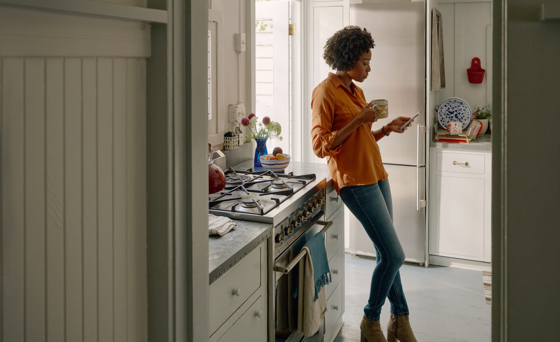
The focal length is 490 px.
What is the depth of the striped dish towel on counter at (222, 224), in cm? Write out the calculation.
Endpoints: (208, 224), (236, 224)
Physical size ≈ 10.1 cm
Size in the image = 236 - 208 = 28 px
Depth = focal length · physical size / size in the image = 490 · 10.1 / 28 = 176.8 cm
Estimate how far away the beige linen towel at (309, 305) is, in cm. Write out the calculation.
Endpoints: (307, 246), (305, 336)
Physical size ≈ 39.4 cm
Size in the image = √((307 - 305)² + (336 - 246)²) = 90 px
Depth = focal length · physical size / size in the image = 490 · 39.4 / 90 = 214.5 cm
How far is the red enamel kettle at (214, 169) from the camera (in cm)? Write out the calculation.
Endpoints: (209, 141), (210, 194)
Physical size ≈ 22.3 cm
Size in the image = √((210 - 209)² + (194 - 141)²) = 53 px
Depth = focal length · physical size / size in the image = 490 · 22.3 / 53 = 206.2 cm
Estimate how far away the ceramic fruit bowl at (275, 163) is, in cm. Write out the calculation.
Endpoints: (259, 158), (290, 161)
Physical size ≈ 17.1 cm
Size in the image = √((290 - 259)² + (161 - 158)²) = 31 px
Depth = focal length · physical size / size in the image = 490 · 17.1 / 31 = 270.3 cm
